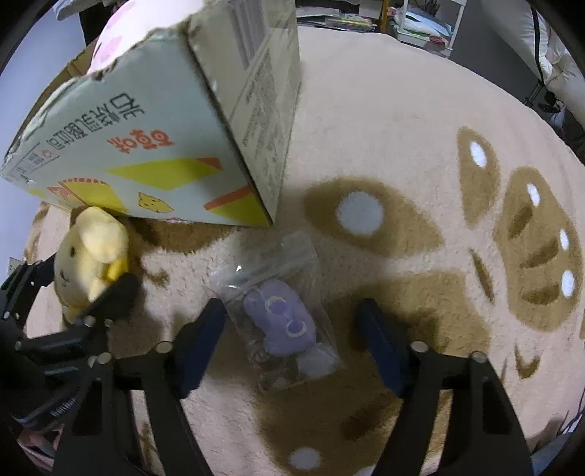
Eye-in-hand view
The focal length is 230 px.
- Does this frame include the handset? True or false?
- False
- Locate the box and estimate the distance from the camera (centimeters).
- (146,147), 5.4 cm
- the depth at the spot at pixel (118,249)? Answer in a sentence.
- The camera depth at the spot at pixel (118,249) is 9.8 cm.
